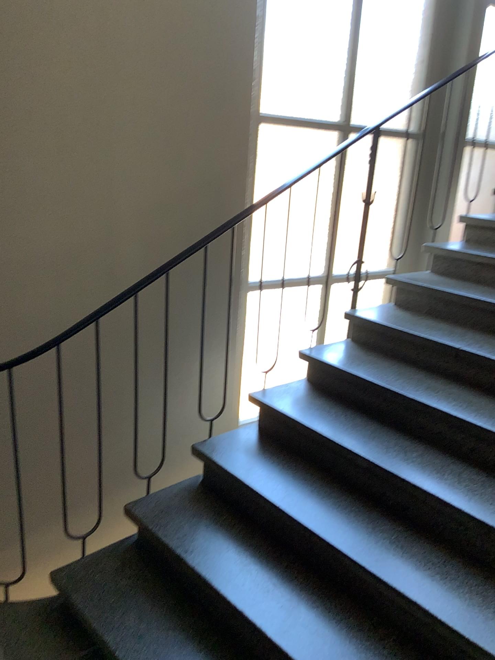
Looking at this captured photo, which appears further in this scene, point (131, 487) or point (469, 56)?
point (469, 56)

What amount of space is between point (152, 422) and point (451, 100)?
262cm

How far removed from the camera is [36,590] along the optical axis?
2494 mm

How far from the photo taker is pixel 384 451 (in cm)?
209

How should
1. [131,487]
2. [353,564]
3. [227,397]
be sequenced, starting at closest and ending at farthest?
[353,564], [131,487], [227,397]

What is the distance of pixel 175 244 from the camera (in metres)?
2.46

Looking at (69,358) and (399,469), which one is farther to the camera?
(69,358)

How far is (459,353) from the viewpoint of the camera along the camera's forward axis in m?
2.36

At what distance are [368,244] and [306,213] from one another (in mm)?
719

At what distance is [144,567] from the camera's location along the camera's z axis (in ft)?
6.72

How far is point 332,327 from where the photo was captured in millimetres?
3338

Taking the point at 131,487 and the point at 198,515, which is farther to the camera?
the point at 131,487

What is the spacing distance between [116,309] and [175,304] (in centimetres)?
29

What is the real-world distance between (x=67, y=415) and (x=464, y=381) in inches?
68.3

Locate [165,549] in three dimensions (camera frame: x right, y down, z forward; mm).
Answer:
(-295, 818, 1984)

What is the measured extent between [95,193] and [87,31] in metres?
0.58

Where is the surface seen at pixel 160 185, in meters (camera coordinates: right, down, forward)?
(-0.37, -0.58, 2.33)

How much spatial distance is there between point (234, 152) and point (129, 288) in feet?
2.64

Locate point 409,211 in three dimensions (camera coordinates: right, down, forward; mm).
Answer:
(1076, -733, 3613)

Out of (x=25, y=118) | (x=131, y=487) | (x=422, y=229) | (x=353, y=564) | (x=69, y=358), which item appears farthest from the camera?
(x=422, y=229)

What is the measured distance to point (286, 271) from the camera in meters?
3.07

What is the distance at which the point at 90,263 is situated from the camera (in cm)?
225

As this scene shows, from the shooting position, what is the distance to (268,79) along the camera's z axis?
285 cm
